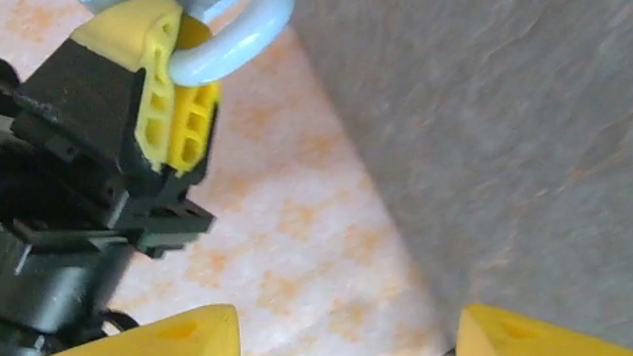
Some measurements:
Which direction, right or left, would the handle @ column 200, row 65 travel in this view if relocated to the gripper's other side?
Right.
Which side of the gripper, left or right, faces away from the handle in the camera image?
Right.
